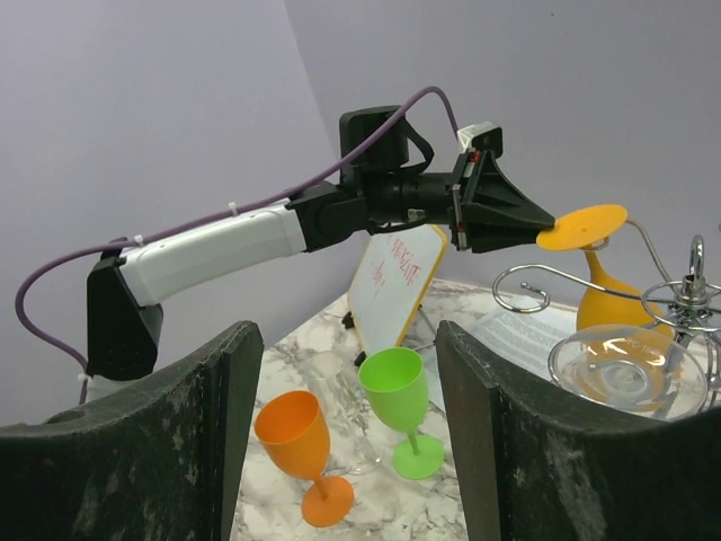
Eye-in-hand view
What's the distance to the spot at pixel [455, 272] from the camera position, in millimeters? -> 1006
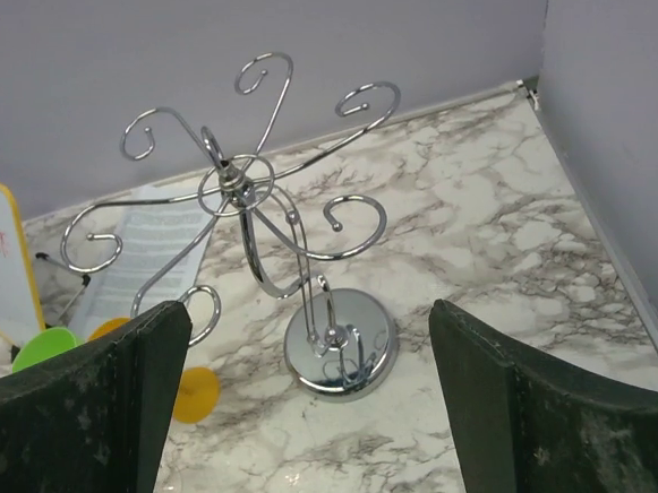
What's the distance to the spot at pixel [197, 417] from the camera position, in millimeters? -> 567
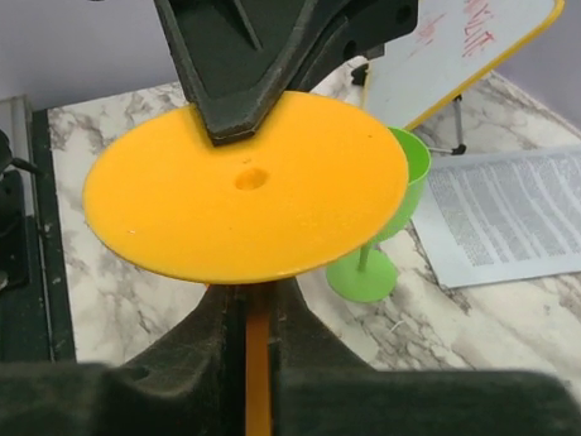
What's the distance to the spot at pixel [335, 120] from the camera position, in millimeters? -> 129
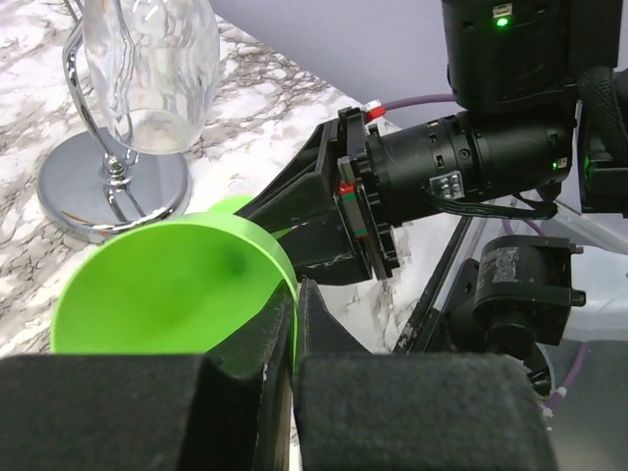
What's the distance to the spot at pixel [268, 145] from the camera position, in millimeters? -> 499
